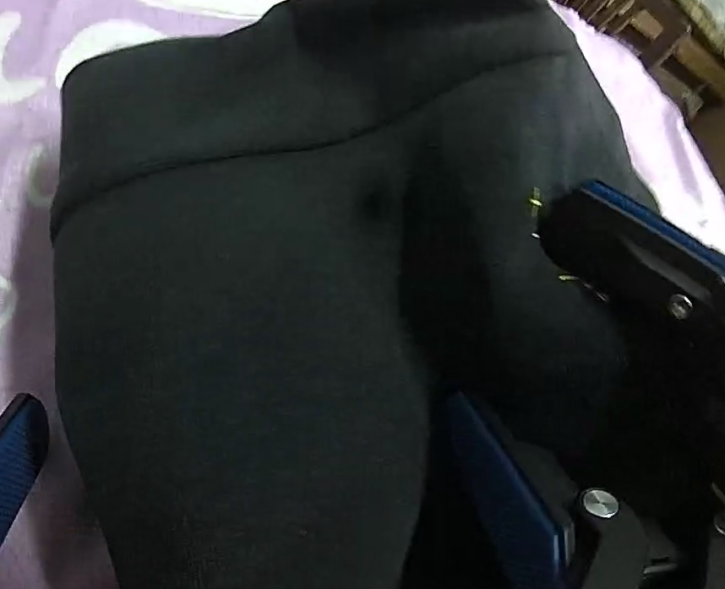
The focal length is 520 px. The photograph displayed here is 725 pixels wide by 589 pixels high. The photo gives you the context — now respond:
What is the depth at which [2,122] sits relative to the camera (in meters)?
0.145

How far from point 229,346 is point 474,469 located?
0.057m

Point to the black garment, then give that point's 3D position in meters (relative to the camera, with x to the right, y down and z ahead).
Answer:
(243, 323), at (-0.024, 0.006, 0.103)

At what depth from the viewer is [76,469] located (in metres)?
0.116

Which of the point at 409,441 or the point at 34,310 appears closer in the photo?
the point at 409,441

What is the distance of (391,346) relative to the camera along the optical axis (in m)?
0.113

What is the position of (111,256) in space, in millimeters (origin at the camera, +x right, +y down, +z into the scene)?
(-54, -8, 104)

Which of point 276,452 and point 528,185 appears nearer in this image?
point 276,452

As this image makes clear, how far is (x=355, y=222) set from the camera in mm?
119

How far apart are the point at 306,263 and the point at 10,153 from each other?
118 millimetres

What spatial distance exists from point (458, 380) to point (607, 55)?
2.097 feet

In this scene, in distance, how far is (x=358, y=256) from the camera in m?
0.117

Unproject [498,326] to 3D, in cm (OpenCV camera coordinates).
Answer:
(3.0, 0.7, 11.0)

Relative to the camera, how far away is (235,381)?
9.8cm

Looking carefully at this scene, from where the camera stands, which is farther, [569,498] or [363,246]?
[363,246]

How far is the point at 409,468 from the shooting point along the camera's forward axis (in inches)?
4.14

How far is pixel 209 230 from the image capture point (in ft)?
0.353

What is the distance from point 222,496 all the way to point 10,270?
0.100 meters
